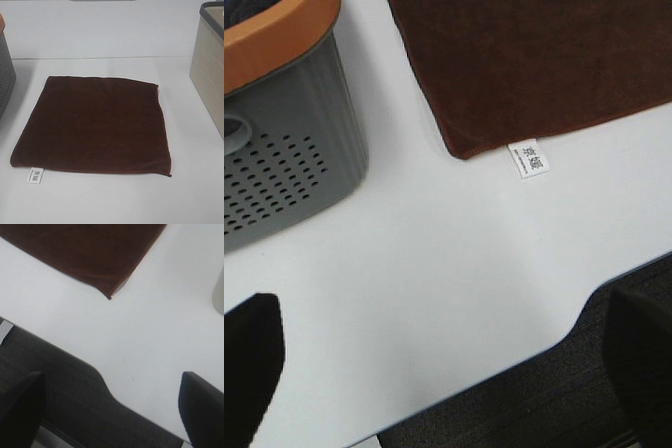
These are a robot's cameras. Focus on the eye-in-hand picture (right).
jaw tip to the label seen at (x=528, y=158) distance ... 29.3 cm
